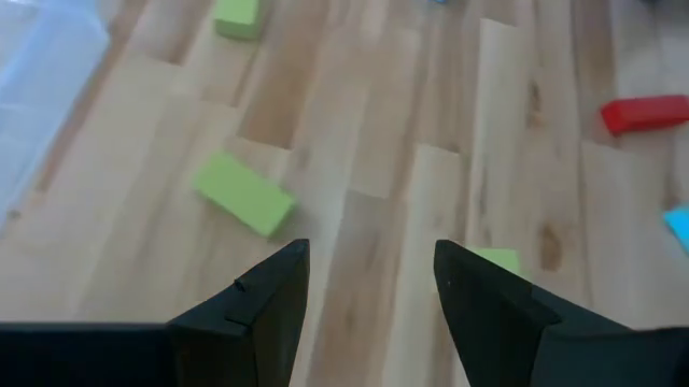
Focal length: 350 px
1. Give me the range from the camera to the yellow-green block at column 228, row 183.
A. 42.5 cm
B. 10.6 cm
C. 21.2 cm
C
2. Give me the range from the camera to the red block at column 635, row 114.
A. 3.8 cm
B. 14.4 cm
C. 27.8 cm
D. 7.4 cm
C
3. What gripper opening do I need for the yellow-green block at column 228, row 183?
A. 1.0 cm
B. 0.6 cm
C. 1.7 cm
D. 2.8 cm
D
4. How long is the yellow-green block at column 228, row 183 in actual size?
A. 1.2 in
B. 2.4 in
B
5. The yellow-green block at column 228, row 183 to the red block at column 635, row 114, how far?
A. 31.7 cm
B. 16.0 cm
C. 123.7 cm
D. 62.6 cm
A
